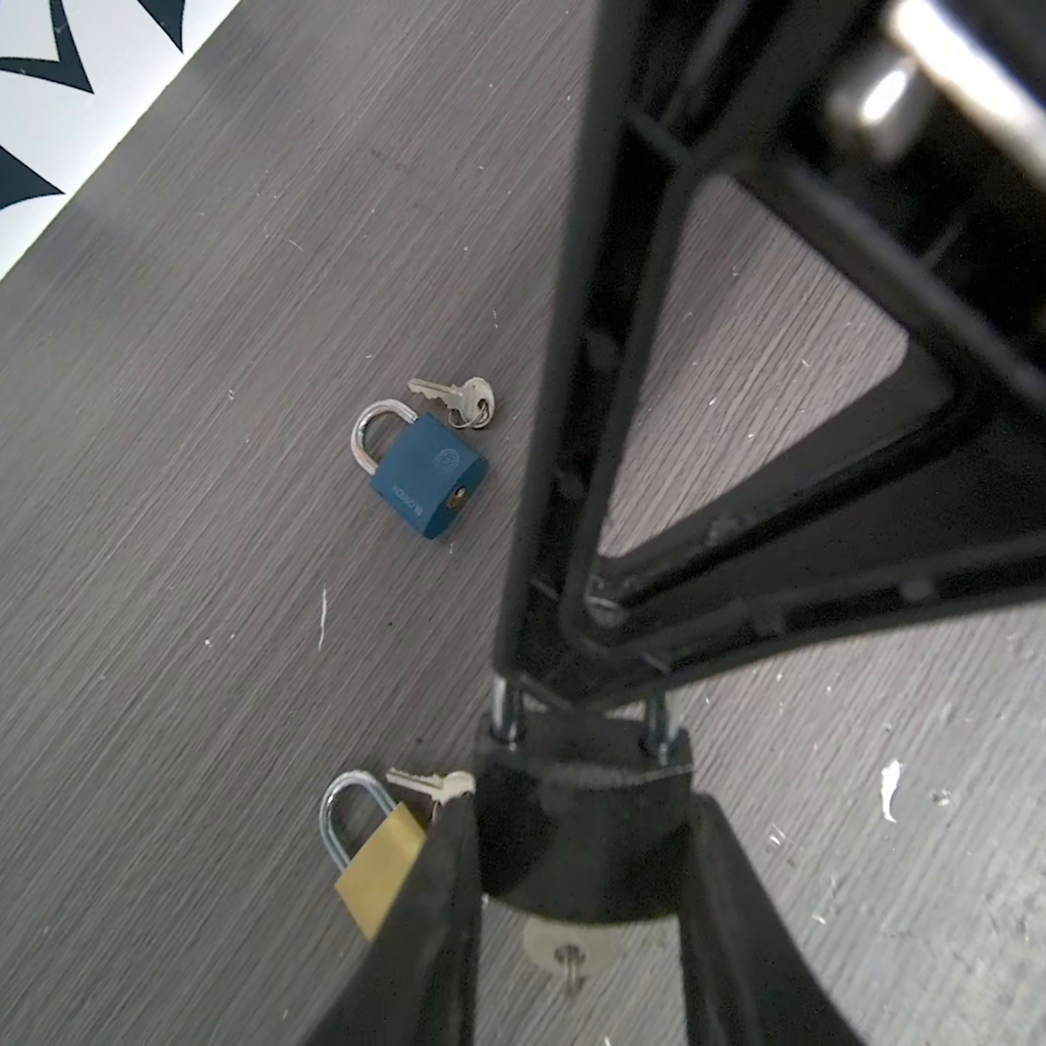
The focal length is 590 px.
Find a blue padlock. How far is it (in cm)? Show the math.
Location: (429, 473)
Endpoints: (381, 497), (443, 426)
Span in pixels = √((443 - 381)² + (497 - 426)²) = 94 px
True span ≈ 3.7 cm
Depth = focal length × true span / span in pixels = 590 × 3.7 / 94 = 23.2 cm
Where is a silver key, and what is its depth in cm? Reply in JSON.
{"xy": [470, 397], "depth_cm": 24.9}
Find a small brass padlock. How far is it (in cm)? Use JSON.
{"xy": [371, 873], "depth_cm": 20.0}
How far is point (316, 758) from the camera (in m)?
0.227
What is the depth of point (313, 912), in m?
0.211
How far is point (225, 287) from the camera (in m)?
0.317
